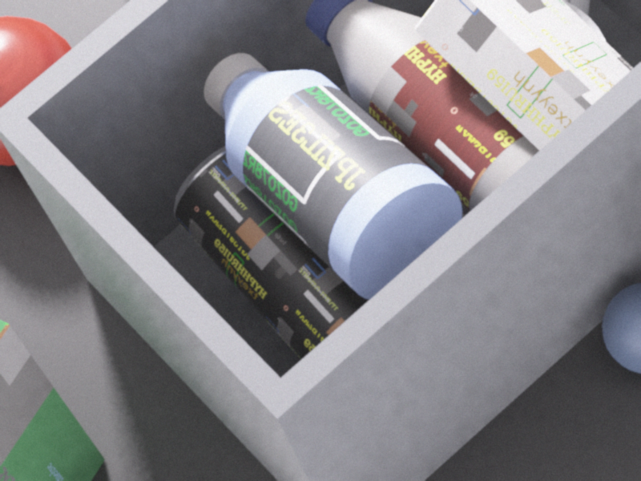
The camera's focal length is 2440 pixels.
(1) Let me check the distance from the point at <380, 470> to the bottle at <420, 97>.
Solution: 17.0 cm
(2) Please tell me the depth of the bottle at <420, 97> as seen from the camera.
Solution: 108.1 cm
(3) So is the point at <331, 74> further from the camera than 60 cm, would you say? Write 1 for yes and 0 for no.
Solution: 1
(4) Distance from the point at <414, 390> to the point at <125, 330>?
Solution: 20.0 cm
(5) Find the depth of the point at <414, 390>.
Solution: 107.0 cm
(6) How far does the point at <380, 470> lie from the point of view of this shot?
Solution: 110.5 cm
